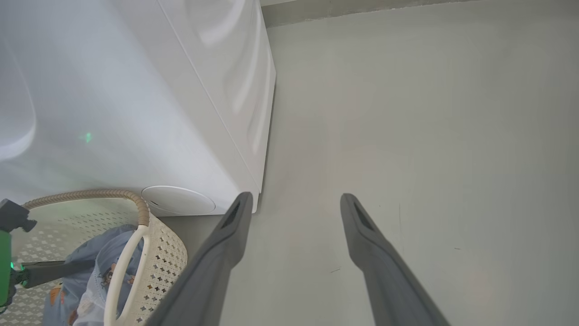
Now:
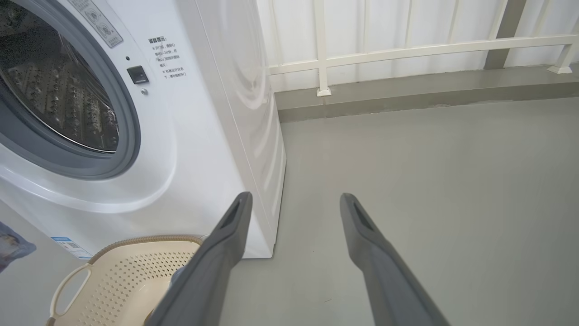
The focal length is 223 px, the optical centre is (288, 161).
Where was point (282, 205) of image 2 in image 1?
[269, 138]
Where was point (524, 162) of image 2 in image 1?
out of view
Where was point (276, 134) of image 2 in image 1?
[256, 30]
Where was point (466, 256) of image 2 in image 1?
[528, 208]
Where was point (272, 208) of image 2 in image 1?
[254, 144]
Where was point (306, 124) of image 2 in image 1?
[303, 26]
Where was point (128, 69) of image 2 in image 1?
out of view
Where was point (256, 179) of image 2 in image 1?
[214, 98]
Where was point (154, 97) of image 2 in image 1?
out of view
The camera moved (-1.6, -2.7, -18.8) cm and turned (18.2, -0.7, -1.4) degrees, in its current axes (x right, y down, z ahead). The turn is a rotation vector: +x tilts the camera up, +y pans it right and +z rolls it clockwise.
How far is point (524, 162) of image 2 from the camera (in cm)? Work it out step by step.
Same point in image 1: out of view, so can't triangulate
Estimated depth ≈ 63.7 cm
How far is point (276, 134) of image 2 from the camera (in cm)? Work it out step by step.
Same point in image 1: (256, 30)
Lens distortion: small
With the camera's turn undone = (256, 30) rotated by (-18.2, 0.7, 1.4) degrees = (264, 112)
Shift in y = 112 − 134 = -22 px
Pixels from centre = 112 − 161 = -49 px
Depth = (focal length × move down − pixels from centre × move ahead) / shift = (223 × (-2.7) − (-49) × (-18.8)) / (-22) = (-602.1 − 921.2) / (-22) = -1523.3 / (-22) = 69.2 cm
